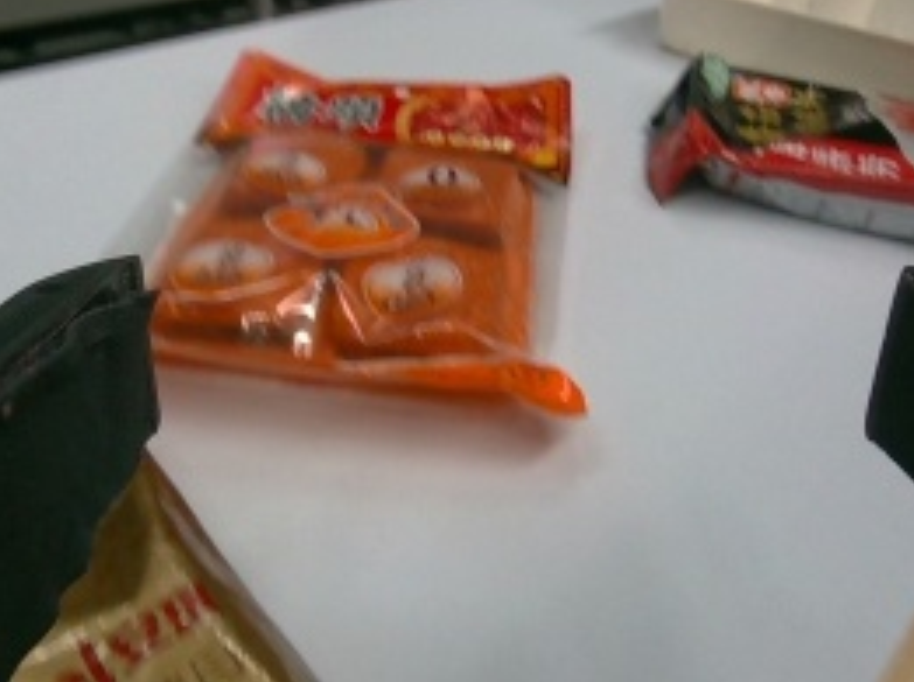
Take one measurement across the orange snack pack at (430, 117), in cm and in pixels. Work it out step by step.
True span ~ 18.7 cm
Endpoints: (218, 98), (570, 130)
Span in the image = sqrt((570 - 218)**2 + (130 - 98)**2) = 353 px
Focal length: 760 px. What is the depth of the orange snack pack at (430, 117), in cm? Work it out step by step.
Distance from the camera = focal length * true span / span in the image = 760 * 18.7 / 353 = 40.3 cm
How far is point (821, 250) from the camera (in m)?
0.344
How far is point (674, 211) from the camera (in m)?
0.363
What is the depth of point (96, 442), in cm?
7.4
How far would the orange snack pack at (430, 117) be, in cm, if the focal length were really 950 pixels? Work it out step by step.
Distance from the camera = focal length * true span / span in the image = 950 * 18.7 / 353 = 50.3 cm
